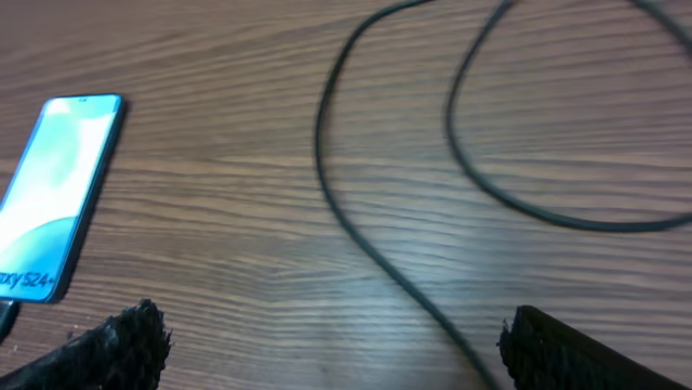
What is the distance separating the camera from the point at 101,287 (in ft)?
0.74

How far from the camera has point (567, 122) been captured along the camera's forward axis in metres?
0.21

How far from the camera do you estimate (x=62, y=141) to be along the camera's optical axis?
0.27 meters

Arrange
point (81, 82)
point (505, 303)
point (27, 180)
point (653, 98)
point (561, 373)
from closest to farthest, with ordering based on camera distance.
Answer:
point (561, 373), point (505, 303), point (653, 98), point (27, 180), point (81, 82)

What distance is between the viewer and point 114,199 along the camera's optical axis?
249 millimetres

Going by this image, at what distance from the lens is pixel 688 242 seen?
17.5cm

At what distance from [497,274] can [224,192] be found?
17.4 centimetres

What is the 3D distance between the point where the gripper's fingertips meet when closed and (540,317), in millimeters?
49

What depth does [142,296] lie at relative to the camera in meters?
0.22

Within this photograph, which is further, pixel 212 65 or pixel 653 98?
pixel 212 65

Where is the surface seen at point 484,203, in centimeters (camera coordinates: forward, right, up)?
(20.0, 8.1, -0.6)

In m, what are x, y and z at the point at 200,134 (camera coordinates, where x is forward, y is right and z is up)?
(0.255, -0.104, 0.042)

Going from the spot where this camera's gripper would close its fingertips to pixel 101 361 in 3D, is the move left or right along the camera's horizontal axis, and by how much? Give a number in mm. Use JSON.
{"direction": "left", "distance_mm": 48}

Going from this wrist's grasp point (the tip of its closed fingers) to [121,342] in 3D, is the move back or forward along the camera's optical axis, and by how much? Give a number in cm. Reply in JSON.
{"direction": "back", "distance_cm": 1.9}

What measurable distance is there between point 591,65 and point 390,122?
130 mm

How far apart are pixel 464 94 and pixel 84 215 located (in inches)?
10.65

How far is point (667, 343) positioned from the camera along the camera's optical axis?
0.532 ft

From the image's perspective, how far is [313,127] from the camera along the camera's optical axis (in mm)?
239

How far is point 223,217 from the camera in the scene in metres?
0.23

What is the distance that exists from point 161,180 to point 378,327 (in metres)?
0.18

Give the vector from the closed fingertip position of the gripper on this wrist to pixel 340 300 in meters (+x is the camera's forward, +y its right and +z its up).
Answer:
(0.101, -0.001, -0.025)

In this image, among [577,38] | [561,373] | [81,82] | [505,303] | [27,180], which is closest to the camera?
[561,373]

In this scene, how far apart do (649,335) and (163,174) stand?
296mm

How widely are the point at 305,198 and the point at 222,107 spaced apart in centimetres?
10.2

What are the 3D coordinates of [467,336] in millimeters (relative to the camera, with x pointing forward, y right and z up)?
(178, 64, -73)

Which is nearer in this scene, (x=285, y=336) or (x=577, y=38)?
(x=285, y=336)

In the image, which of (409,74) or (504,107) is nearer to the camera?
(504,107)
